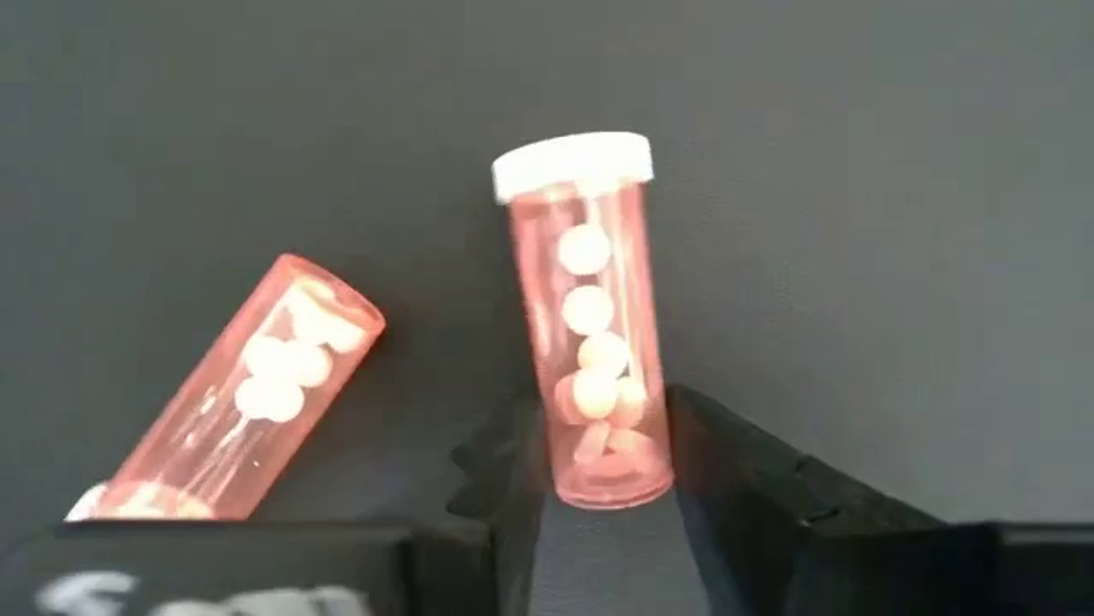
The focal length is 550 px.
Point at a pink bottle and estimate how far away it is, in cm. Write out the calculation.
Position in the image: (590, 327)
Endpoints: (567, 135), (620, 506)
Apparent span = sqrt((620 - 567)^2 + (506 - 135)^2) = 375 px
True span ≈ 6.4 cm
Depth = focal length * true span / apparent span = 550 * 6.4 / 375 = 9.4 cm
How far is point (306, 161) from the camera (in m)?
0.12
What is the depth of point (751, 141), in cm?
11.7
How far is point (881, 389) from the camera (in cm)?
11.9
